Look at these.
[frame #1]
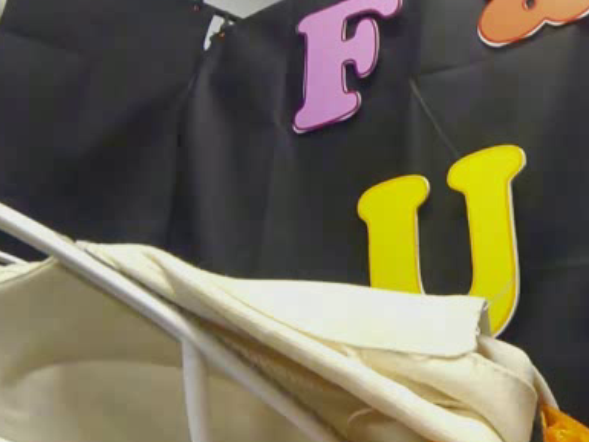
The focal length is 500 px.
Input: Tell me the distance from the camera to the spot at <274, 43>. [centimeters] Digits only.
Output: 110.3
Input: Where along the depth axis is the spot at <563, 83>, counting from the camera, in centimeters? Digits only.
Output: 58.1
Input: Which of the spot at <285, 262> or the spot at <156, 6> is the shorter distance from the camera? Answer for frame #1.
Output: spot at <285, 262>
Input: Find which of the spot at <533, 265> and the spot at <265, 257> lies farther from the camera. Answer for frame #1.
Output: spot at <265, 257>
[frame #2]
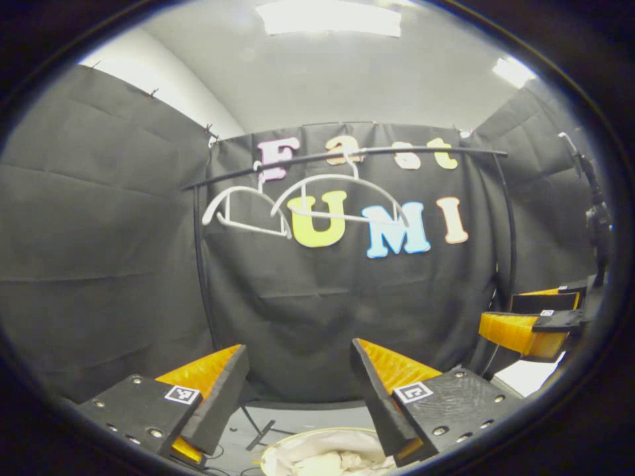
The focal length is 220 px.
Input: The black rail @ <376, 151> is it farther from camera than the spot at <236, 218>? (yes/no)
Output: no
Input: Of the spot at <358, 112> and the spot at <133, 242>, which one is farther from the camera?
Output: spot at <358, 112>
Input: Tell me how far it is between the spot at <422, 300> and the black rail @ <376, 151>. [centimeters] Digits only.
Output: 90.9
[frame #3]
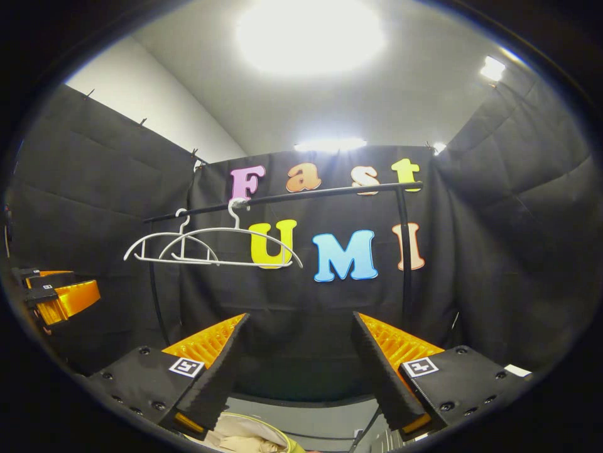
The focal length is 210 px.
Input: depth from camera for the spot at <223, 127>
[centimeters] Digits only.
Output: 267.4
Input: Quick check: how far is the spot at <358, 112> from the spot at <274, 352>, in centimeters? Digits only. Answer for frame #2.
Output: 338.7
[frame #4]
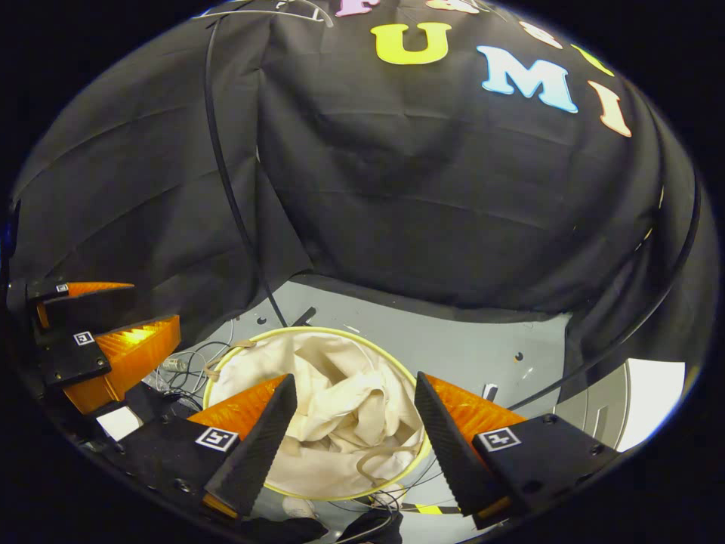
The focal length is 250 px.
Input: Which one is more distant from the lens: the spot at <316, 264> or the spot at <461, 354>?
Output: spot at <316, 264>
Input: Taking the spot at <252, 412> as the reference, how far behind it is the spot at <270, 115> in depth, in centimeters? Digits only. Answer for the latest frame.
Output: 56.0
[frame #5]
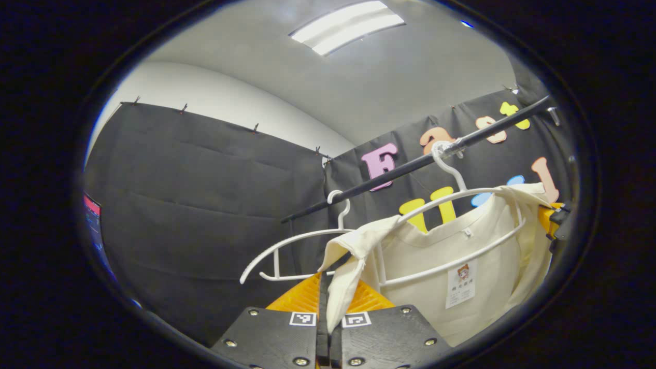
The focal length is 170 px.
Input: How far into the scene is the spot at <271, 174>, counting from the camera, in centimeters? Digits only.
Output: 111.9
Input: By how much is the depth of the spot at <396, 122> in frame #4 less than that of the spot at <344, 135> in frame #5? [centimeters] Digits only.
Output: 273.1
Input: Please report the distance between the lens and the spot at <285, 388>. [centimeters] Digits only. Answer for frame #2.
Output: 96.0
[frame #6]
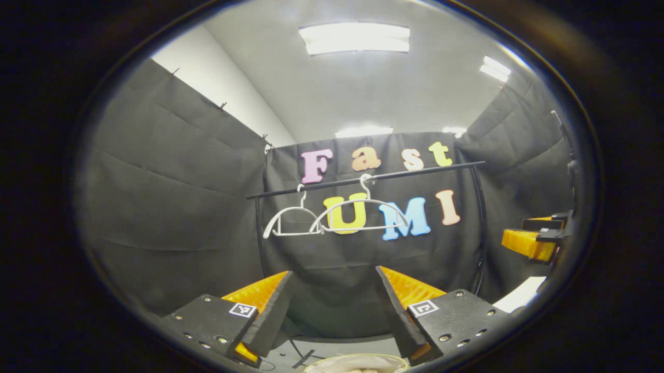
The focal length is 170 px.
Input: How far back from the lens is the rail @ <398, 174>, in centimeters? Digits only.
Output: 60.3
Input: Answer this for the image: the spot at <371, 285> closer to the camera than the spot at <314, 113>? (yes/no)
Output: yes
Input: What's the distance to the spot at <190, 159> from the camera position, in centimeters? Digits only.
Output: 71.9
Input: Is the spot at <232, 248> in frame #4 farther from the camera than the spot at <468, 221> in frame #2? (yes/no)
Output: no
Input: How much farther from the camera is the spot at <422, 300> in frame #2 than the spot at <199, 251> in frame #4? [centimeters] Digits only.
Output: 34.6
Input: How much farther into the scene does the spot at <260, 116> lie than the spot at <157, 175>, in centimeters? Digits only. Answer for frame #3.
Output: 145.1
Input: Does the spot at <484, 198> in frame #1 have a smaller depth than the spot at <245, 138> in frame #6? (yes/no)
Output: yes
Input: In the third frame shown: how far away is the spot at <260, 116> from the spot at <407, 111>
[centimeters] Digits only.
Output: 212.8
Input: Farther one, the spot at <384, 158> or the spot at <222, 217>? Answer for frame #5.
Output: spot at <384, 158>
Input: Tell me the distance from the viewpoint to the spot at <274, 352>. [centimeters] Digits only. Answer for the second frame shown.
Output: 98.7
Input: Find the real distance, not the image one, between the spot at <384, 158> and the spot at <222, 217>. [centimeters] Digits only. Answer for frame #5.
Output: 110.7
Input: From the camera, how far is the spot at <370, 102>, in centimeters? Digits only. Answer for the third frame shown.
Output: 210.3
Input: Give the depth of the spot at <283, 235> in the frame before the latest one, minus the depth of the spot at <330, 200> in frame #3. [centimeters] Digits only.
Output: -25.2
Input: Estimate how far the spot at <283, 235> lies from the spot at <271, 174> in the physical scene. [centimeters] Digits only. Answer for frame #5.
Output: 48.2
